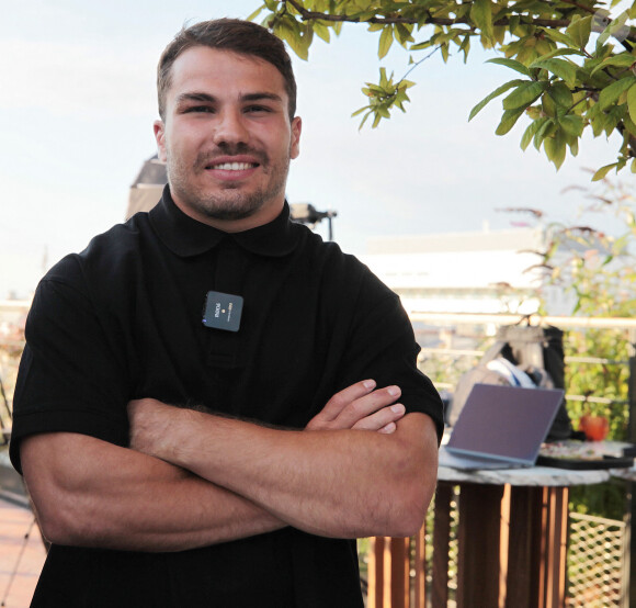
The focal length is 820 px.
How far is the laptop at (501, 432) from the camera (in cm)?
235.4
